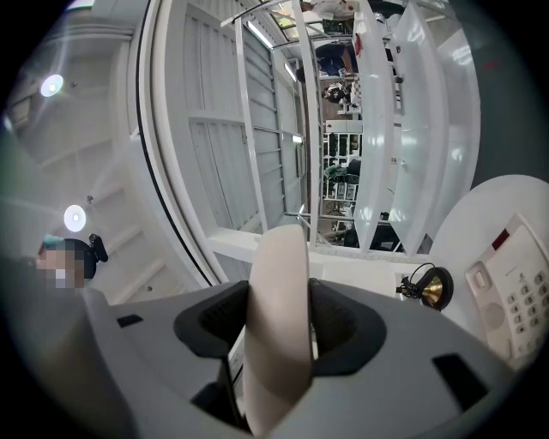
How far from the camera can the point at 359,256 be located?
0.920 m

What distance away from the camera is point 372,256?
88.0 centimetres

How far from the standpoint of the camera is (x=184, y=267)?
348.5 cm

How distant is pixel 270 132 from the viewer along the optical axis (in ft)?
3.456

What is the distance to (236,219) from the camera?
91.17 inches

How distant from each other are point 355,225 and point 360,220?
22.1cm

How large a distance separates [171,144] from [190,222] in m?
0.895

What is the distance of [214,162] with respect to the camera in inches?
67.08

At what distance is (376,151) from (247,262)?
284.5cm

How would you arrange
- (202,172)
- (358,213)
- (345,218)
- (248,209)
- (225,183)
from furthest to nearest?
(248,209), (225,183), (202,172), (345,218), (358,213)

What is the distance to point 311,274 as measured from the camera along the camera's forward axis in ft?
3.513

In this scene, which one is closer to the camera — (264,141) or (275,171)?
(264,141)

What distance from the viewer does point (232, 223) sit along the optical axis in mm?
2225

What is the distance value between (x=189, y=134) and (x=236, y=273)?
2102 mm

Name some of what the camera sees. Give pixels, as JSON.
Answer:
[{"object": "cream telephone handset", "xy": [279, 316]}]

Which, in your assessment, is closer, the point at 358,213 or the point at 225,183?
the point at 358,213

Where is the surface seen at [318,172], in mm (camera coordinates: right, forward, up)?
(249, 743, 272)

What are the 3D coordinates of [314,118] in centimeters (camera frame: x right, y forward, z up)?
(20.1, 59.3, 54.0)
